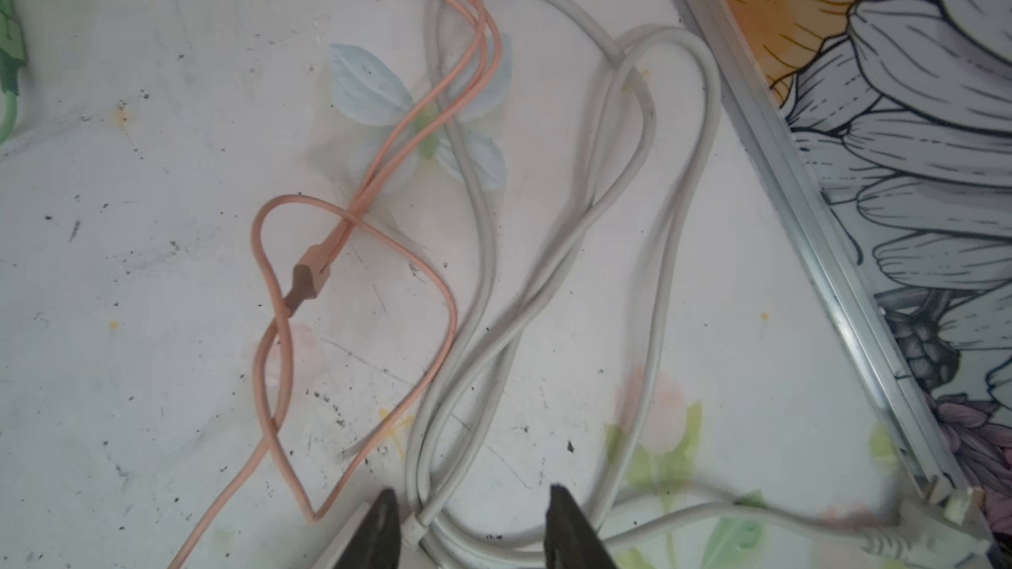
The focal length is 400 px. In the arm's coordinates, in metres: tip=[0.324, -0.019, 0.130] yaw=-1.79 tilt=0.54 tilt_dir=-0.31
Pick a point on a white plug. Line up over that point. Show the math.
White plug: at (937, 521)
Spot straight below the gripper: (457, 398)
Offset right in the picture ≈ 0.255 m
Offset up in the picture ≈ -0.062 m
Picture right, in the arm's axes = (cos(yaw), sin(yaw)) = (cos(-1.79), sin(-1.79)) = (-0.217, -0.976)
Picture up, in the arm's axes = (-sin(yaw), cos(yaw)) = (0.976, -0.217)
Move = offset right × picture right + offset up × picture up = 0.255 × (-0.217, -0.976) + (-0.062) × (0.976, -0.217) = (-0.116, -0.235) m
New position = tip + move = (0.324, -0.019) + (-0.116, -0.235) = (0.208, -0.254) m
Length of the move = √((-0.116)² + (-0.235)²) = 0.262 m
Lined up before the move (within 0.02 m)? 0.262 ≥ 0.02, so no
